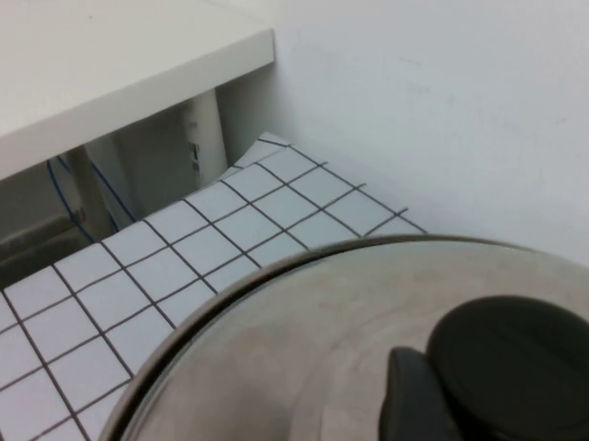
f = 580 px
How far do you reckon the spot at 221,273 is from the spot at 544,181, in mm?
233 mm
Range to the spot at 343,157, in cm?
54.7 cm
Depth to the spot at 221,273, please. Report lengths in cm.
41.8 cm
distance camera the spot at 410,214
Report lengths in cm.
45.8 cm
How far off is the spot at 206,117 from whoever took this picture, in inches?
23.0 in
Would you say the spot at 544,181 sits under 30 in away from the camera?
yes
